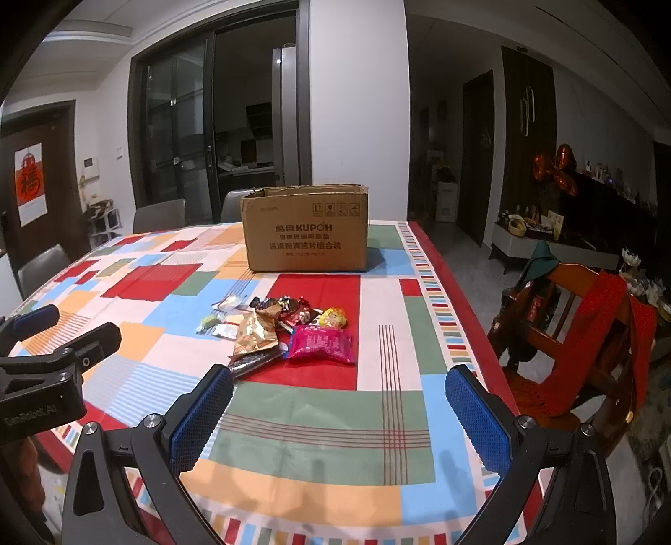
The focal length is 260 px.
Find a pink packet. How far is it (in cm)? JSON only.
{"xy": [315, 341], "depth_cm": 29.4}
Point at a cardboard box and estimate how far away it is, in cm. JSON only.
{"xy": [299, 227], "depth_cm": 45.4}
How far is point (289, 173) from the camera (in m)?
1.659
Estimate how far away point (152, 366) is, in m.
0.273
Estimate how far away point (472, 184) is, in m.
2.765
